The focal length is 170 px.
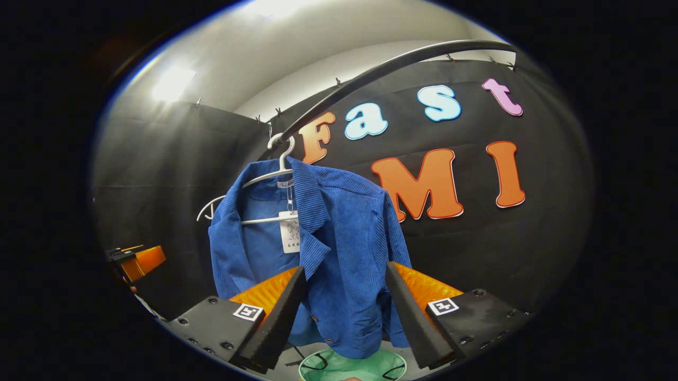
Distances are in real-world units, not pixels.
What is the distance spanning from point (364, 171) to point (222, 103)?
2.790 meters

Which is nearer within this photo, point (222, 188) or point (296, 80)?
point (222, 188)

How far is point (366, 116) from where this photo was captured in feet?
2.585

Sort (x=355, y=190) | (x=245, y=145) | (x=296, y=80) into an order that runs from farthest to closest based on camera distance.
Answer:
(x=296, y=80), (x=245, y=145), (x=355, y=190)

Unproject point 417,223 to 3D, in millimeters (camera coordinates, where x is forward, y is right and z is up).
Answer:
(664, 331, -141)

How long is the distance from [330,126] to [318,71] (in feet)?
4.151

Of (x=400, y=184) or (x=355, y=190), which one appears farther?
(x=400, y=184)

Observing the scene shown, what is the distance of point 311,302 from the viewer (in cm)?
29.9

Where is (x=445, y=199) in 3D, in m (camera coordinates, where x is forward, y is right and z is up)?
(0.588, 0.421, -0.021)

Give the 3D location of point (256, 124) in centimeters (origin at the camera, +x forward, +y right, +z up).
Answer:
(114.0, -68.3, 64.9)

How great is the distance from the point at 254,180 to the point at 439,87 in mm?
903

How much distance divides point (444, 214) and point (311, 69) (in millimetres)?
2196

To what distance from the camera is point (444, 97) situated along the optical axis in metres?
0.552

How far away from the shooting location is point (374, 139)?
76.5cm

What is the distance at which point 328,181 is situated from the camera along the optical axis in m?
0.317

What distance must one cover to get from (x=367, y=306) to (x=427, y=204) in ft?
1.740

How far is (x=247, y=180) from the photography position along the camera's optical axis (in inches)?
12.86

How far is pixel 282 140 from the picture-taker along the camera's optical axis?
13.10 inches

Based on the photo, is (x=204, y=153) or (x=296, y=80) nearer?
(x=204, y=153)

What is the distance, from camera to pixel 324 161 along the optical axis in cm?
92.2

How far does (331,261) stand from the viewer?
28.9cm

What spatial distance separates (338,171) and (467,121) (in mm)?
654

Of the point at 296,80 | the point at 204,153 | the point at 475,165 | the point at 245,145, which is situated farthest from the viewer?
the point at 296,80
